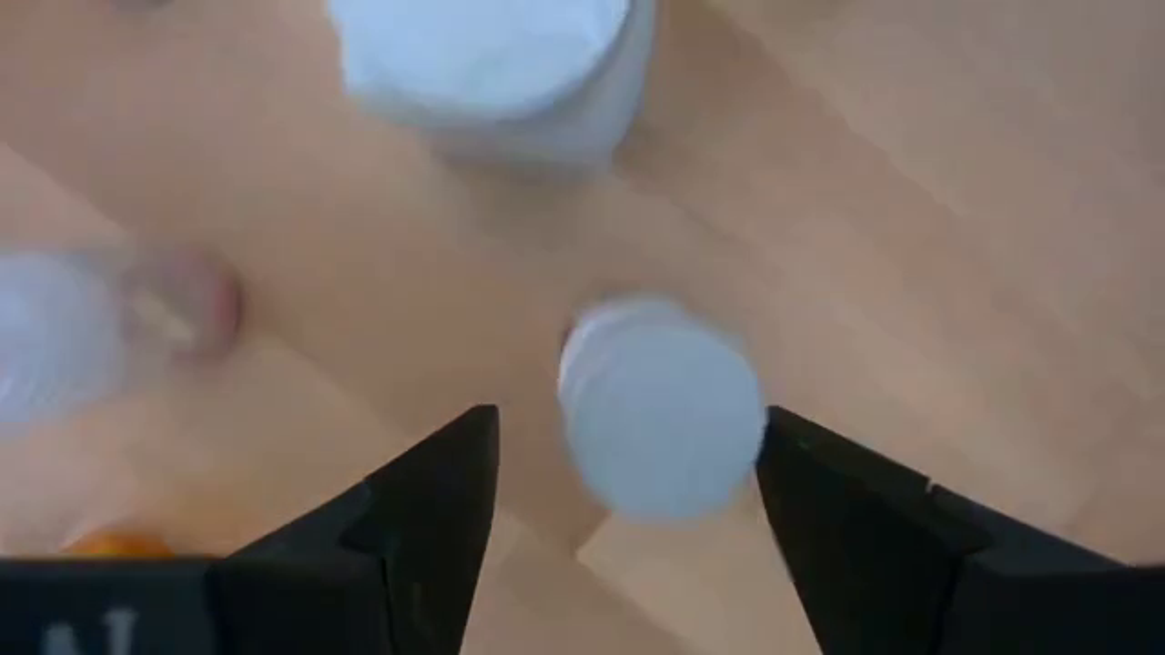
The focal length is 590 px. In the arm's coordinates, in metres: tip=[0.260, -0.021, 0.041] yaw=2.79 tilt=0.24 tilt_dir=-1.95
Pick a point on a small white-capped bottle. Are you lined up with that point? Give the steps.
Small white-capped bottle: pixel (659, 410)
Where the gripper would land: (635, 427)
Gap right in the image ≈ 0.001 m
Gap up in the image ≈ 0.009 m
Image right, in the arm's axes = (cos(yaw), sin(yaw)) = (cos(2.79), sin(2.79)) = (-0.939, 0.344)
Image up, in the arm's axes = (-sin(yaw), cos(yaw)) = (-0.344, -0.939)
Move = gap right × image right + gap up × image up = 0.001 × (-0.939, 0.344) + 0.009 × (-0.344, -0.939) = (-0.004, -0.008) m
New position = tip + move = (0.260, -0.021) + (-0.004, -0.008) = (0.256, -0.029) m
Length of the move = √((-0.004)² + (-0.008)²) = 0.009 m
Lined up (within 0.02 m)? 0.009 < 0.02, so yes
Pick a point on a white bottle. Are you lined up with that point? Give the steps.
White bottle: pixel (492, 73)
Where the gripper would land: (635, 427)
Gap right in the image ≈ -0.022 m
Gap up in the image ≈ 0.054 m
Image right, in the arm's axes = (cos(yaw), sin(yaw)) = (cos(2.79), sin(2.79)) = (-0.939, 0.344)
Image up, in the arm's axes = (-sin(yaw), cos(yaw)) = (-0.344, -0.939)
Move = gap right × image right + gap up × image up = -0.022 × (-0.939, 0.344) + 0.054 × (-0.344, -0.939) = (0.002, -0.058) m
New position = tip + move = (0.260, -0.021) + (0.002, -0.058) = (0.262, -0.079) m
Length of the move = √(0.002² + (-0.058)²) = 0.058 m
Lined up (within 0.02 m)? 0.058 ≥ 0.02, so no
